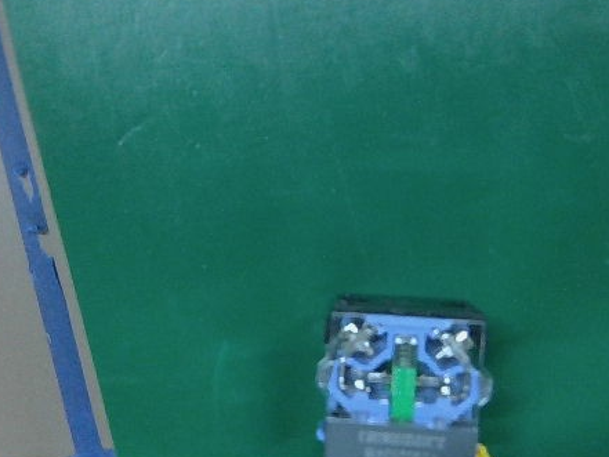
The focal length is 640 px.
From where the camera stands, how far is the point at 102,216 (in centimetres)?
15.8

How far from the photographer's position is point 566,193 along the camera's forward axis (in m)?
0.151

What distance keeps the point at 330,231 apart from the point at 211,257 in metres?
0.030

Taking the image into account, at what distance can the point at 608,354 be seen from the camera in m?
0.152

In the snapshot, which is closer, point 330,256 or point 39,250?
point 330,256

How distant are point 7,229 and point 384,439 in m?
0.167

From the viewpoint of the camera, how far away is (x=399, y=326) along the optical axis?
0.452 feet

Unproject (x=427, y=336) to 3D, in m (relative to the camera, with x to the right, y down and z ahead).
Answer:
(0.027, 0.023, 0.137)

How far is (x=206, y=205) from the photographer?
0.515ft

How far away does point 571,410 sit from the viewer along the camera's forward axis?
15.4 centimetres

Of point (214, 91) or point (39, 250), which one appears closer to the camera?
point (214, 91)

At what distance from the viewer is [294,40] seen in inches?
6.05

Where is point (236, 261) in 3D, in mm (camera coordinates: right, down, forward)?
(-16, 8, 157)

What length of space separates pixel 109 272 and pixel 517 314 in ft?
0.328

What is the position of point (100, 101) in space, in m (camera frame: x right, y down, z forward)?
(-0.048, -0.030, 0.157)

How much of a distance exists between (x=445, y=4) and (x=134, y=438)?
0.129 meters

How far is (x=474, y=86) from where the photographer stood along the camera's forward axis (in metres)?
0.151

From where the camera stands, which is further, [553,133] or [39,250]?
[39,250]

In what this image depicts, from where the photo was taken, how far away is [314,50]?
0.153 meters
